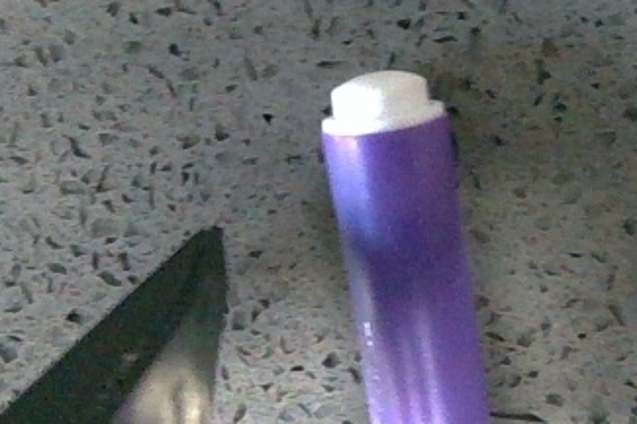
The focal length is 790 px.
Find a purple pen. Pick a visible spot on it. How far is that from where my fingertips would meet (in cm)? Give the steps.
Where the fingertips would meet: pixel (441, 263), depth ≈ 10.2 cm
Purple pen: pixel (387, 134), depth ≈ 9.1 cm
Ahead = object depth - fingertip depth = 9.1 - 10.2 = -1.1 cm
Right of the fingertips ≈ -0.7 cm
Down from the fingertips ≈ -1.7 cm
Straight-line distance = √(ahead² + right² + down²) = √((-1.1)² + (-0.7)² + (-1.7)²) = 2.1 cm
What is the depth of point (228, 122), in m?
0.104
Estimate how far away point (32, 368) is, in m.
0.108
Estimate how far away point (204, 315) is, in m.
0.093
